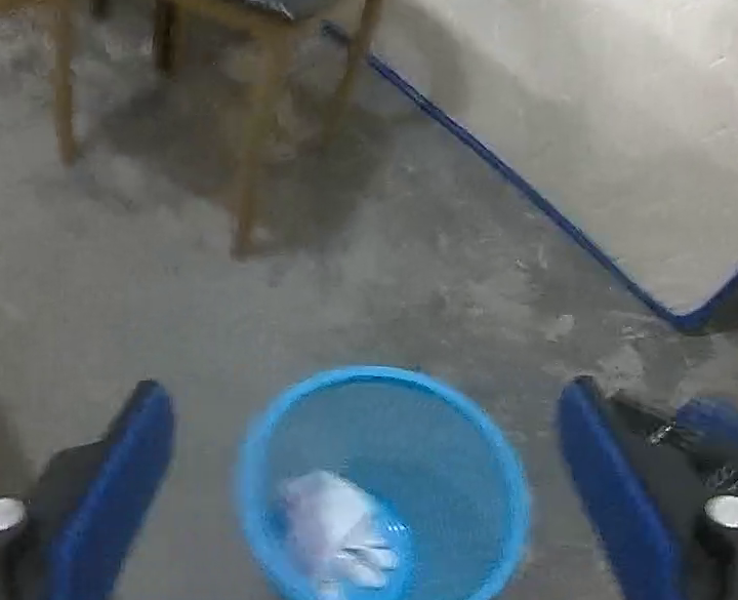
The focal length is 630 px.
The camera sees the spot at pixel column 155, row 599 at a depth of 60.1 centimeters.
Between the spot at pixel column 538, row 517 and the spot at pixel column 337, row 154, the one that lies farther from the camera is the spot at pixel column 337, row 154.
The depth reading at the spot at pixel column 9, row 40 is 110.1 centimeters.
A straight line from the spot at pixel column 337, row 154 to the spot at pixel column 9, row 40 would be 76.2 centimeters long.
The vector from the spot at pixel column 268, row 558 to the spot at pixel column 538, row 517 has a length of 45.2 centimeters.
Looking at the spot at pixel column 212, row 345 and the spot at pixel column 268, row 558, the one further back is the spot at pixel column 212, row 345.
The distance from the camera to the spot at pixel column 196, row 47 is 124.0 centimeters.
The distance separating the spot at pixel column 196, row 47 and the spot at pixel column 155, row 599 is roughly 108.4 centimeters.
